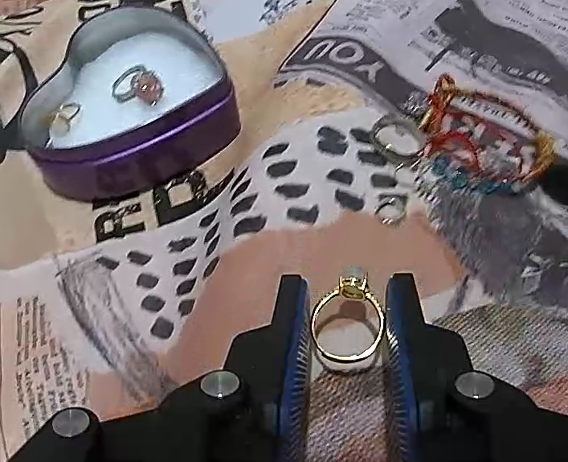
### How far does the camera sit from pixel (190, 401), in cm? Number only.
8.0

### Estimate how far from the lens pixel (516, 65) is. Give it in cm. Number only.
23.4

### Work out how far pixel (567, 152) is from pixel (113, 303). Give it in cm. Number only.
19.6

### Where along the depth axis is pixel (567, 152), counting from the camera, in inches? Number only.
7.2

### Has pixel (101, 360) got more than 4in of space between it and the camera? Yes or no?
Yes

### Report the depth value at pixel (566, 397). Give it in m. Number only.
0.115

